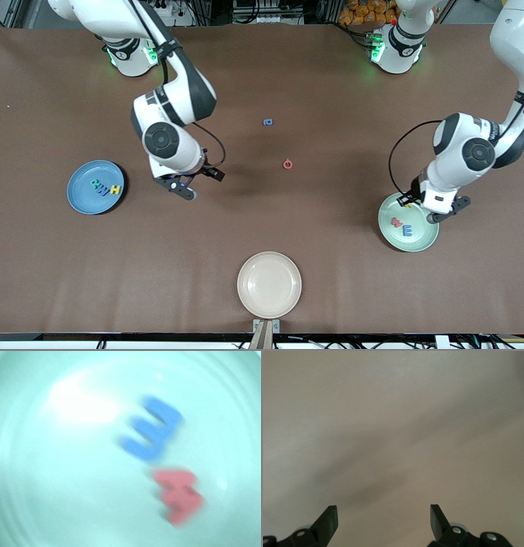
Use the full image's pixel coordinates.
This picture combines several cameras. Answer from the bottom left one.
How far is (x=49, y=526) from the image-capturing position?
228 mm

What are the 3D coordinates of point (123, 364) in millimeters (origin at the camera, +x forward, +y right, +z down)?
(224, -4, -50)

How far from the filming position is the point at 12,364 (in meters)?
0.21

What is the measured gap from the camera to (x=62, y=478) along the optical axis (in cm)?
22.7

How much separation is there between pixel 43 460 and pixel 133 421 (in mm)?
60

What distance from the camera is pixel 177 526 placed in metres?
0.22

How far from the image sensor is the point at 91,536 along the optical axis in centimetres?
22.7

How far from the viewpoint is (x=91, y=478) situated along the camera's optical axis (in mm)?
227

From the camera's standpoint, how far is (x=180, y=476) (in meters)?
0.22

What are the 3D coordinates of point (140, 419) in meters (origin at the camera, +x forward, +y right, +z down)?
(0.222, 0.006, -0.017)

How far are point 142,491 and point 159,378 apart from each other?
0.07 meters

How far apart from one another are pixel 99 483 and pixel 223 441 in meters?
0.08

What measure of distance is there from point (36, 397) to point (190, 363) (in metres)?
0.09

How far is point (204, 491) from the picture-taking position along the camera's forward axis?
224mm
